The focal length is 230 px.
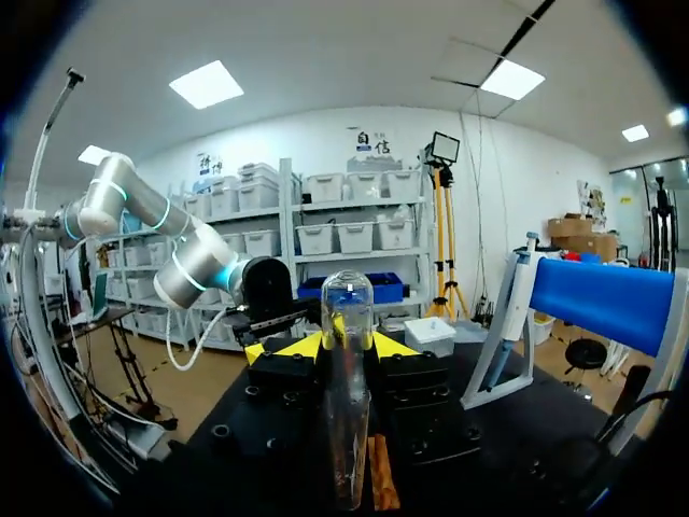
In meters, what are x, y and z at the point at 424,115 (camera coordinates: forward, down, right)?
(2.267, -1.636, 0.905)

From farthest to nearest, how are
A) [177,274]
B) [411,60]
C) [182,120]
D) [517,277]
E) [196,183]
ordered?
[196,183] → [182,120] → [411,60] → [177,274] → [517,277]

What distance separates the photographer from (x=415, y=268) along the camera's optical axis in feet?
7.65

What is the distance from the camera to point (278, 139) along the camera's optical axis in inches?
90.92

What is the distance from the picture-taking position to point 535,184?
2280mm

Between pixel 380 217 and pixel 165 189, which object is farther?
pixel 165 189

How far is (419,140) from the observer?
228.5 centimetres

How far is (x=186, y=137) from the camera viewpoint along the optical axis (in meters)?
2.22

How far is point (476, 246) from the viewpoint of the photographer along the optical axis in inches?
91.28

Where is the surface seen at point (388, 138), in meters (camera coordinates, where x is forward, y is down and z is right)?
(2.289, -1.268, 0.433)

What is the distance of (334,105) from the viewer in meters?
2.21

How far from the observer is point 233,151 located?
232.3 cm

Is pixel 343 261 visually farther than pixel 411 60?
Yes

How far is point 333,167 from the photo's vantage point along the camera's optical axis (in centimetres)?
231.1

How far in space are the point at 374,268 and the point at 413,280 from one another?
1.468 feet

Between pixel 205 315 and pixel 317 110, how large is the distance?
107.82 inches

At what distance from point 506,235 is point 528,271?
2.72 meters

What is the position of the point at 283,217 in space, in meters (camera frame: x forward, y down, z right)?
(1.810, -0.290, -0.542)

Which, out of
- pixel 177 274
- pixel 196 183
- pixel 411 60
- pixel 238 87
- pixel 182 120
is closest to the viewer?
pixel 177 274

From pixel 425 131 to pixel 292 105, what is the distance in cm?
156.6

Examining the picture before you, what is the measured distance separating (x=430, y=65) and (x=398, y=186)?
127.5 cm

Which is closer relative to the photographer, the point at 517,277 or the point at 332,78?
the point at 517,277

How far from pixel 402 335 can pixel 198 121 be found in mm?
3023
